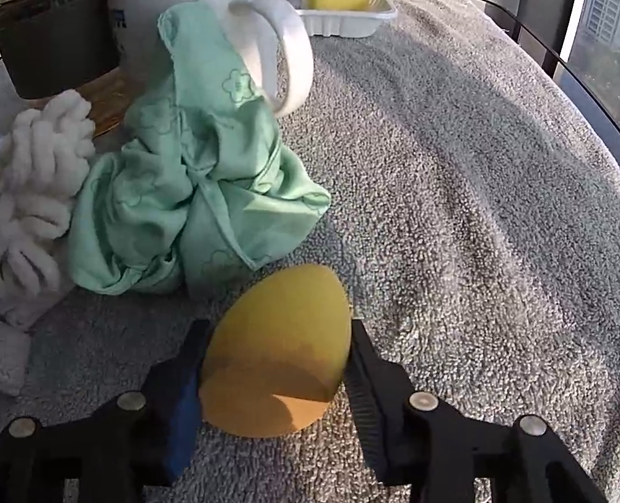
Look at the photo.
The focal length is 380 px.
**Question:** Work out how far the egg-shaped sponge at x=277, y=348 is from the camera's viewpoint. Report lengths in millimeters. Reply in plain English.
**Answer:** I'd estimate 93 millimetres.

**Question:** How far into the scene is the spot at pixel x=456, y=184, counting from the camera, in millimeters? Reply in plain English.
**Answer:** 180 millimetres.

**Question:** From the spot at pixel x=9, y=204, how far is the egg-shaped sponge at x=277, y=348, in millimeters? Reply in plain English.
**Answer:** Estimated: 91 millimetres.

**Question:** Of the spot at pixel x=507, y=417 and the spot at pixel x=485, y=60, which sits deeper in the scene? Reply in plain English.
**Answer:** The spot at pixel x=485, y=60 is farther.

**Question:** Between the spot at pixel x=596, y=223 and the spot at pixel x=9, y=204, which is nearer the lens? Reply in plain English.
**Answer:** The spot at pixel x=9, y=204 sits closer.

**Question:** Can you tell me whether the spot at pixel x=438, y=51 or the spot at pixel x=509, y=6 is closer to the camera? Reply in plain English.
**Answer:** The spot at pixel x=438, y=51 is the nearer one.

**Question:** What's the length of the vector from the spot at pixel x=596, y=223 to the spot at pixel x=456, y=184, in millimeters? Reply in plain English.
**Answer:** Around 92 millimetres, point to point.

